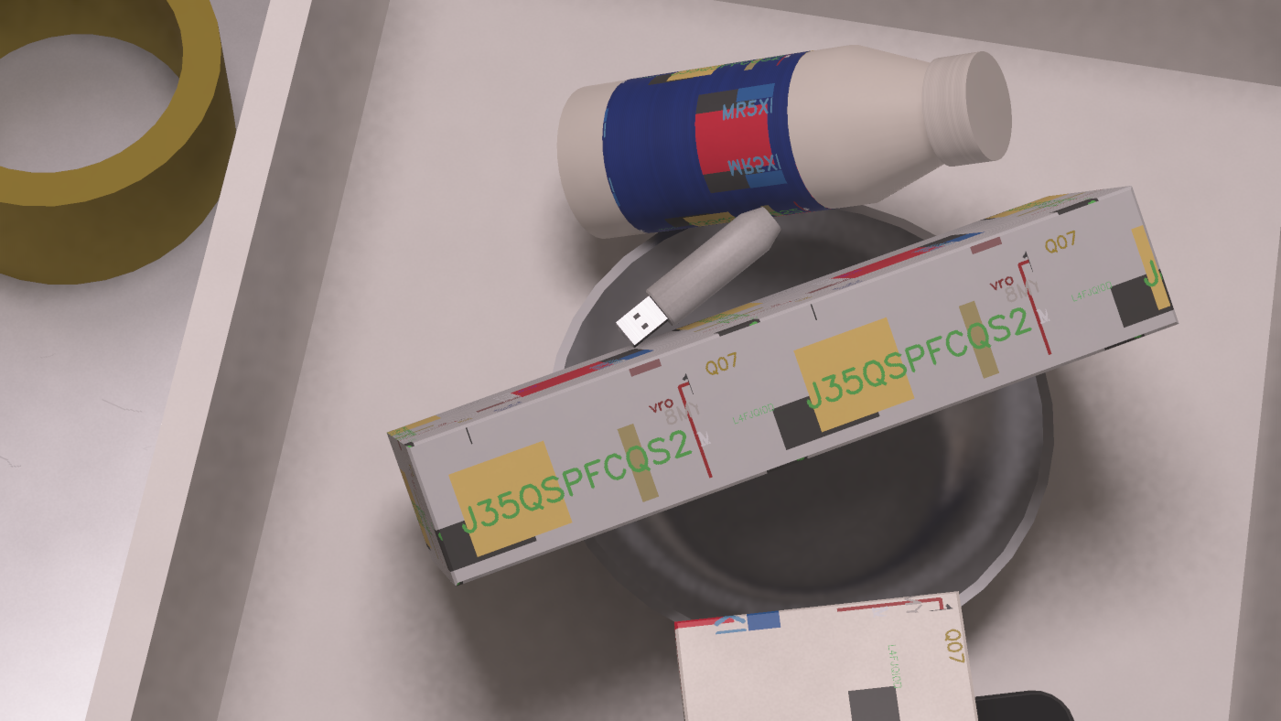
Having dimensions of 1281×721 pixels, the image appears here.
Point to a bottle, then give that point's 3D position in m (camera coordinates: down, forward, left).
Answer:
(773,136), at (-0.061, 0.985, -0.036)

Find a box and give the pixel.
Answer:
(780,380)

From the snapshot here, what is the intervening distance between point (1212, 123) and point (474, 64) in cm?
22.5

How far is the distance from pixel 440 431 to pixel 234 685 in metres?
0.139

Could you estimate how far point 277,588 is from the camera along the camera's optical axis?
1020mm

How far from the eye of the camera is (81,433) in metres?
1.044

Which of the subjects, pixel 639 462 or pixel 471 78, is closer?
pixel 639 462

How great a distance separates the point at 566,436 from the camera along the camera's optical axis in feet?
2.958

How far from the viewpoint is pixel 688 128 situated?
3.273 feet

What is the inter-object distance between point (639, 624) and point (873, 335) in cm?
14.5

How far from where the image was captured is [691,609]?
994 mm

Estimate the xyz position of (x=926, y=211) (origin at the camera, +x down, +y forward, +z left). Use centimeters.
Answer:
(-4.5, 107.6, -8.6)

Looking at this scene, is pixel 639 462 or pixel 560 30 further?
pixel 560 30

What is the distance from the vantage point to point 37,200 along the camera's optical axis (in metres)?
1.023

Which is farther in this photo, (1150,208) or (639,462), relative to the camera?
(1150,208)

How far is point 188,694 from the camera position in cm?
95.0

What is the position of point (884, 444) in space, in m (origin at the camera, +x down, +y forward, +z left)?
(0.024, 1.037, -0.070)

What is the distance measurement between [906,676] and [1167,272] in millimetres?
207

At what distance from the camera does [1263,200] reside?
1079mm
